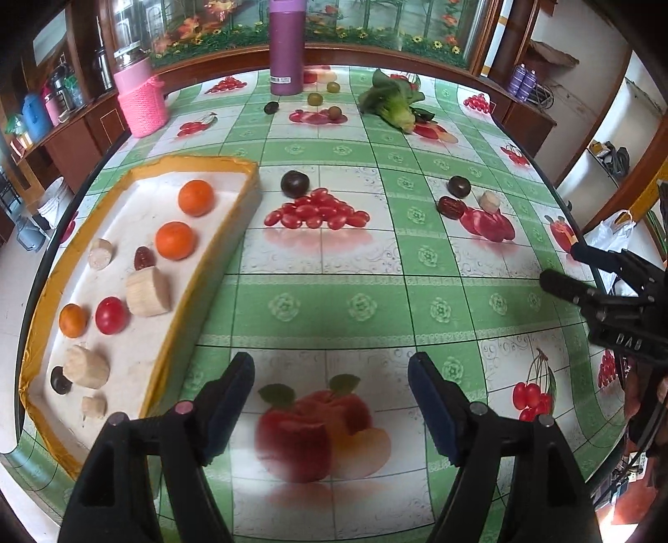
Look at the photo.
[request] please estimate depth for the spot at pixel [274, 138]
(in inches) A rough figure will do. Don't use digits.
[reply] Eleven inches
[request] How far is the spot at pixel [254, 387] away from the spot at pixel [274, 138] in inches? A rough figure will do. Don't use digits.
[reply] Eleven inches
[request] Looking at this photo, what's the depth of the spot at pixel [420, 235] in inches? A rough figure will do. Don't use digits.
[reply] Nine inches
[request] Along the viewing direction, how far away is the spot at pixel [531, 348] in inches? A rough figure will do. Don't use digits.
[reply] Seven inches
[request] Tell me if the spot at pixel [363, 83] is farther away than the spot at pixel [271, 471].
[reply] Yes
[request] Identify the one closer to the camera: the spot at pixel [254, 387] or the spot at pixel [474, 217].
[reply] The spot at pixel [254, 387]
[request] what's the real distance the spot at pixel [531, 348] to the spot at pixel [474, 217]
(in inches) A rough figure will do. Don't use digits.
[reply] Six inches
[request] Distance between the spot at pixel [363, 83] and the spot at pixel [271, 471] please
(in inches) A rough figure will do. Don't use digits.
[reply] Twenty-four inches
